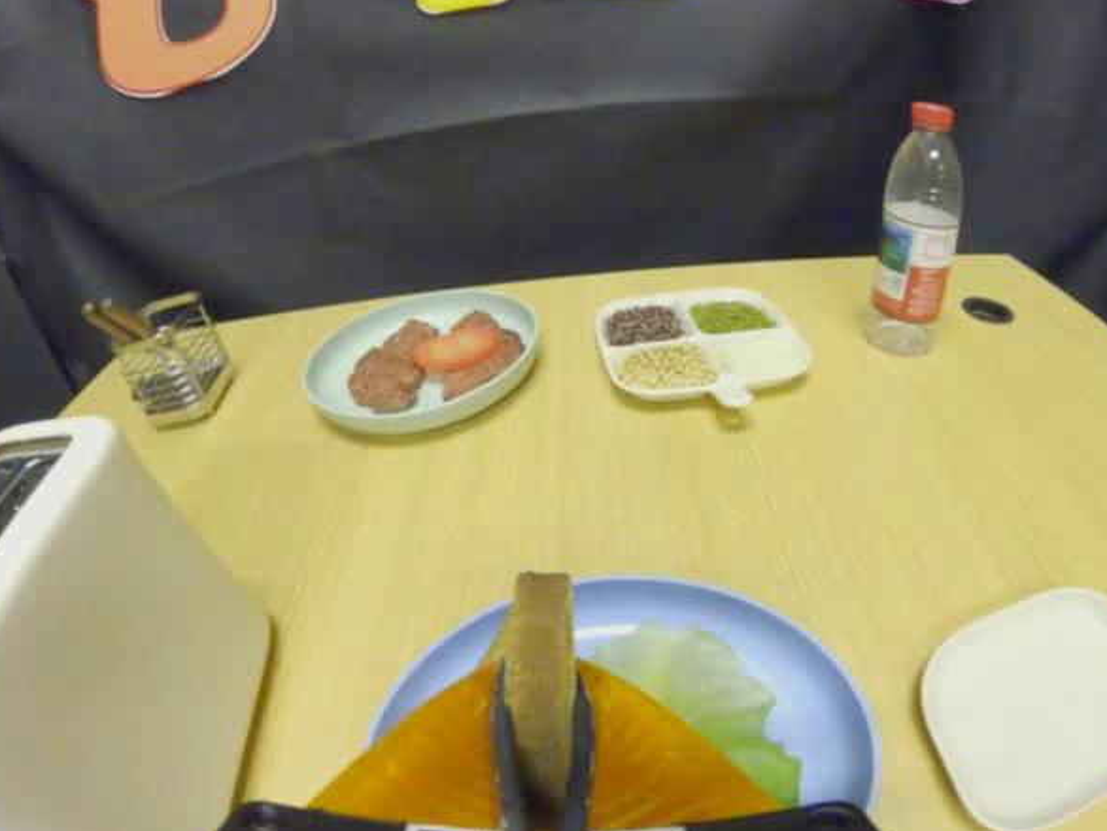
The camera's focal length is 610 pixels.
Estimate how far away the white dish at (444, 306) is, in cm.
52.9
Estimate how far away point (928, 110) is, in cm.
33.8
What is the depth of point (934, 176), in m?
0.36
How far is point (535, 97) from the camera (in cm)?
64.1
